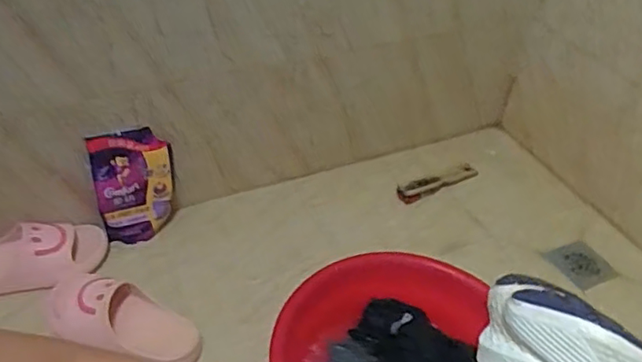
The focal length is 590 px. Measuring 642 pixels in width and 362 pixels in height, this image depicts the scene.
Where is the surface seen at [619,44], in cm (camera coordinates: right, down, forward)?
(55.1, -25.2, 109.8)

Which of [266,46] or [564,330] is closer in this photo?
[564,330]

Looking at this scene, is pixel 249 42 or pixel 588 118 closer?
pixel 249 42

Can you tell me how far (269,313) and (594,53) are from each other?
0.79m

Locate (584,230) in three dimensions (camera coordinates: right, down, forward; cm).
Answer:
(51.0, 9.7, 115.0)

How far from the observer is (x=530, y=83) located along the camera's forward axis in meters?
1.27

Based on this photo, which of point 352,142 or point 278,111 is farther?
point 352,142

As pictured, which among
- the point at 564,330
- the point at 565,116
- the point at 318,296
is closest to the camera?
the point at 564,330

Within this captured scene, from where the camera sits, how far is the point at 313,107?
1.15 m

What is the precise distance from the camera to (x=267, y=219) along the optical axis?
108.6 centimetres

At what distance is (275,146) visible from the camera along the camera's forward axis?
1160mm

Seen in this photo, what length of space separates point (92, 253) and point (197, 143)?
26.7 cm

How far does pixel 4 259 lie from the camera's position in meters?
0.94

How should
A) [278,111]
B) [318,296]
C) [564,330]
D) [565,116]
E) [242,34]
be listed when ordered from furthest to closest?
[565,116]
[278,111]
[242,34]
[318,296]
[564,330]

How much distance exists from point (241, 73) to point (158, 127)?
0.18 metres

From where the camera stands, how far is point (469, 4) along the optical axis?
3.885 feet

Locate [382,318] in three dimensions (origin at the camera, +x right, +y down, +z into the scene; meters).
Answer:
(0.096, 0.213, 0.924)

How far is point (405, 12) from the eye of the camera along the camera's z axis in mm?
1162

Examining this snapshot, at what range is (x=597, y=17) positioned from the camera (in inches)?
44.13

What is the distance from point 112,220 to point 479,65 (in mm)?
802

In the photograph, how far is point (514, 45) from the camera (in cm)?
124.5

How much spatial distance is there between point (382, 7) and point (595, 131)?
48.4cm

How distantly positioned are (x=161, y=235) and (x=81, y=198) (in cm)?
14.9
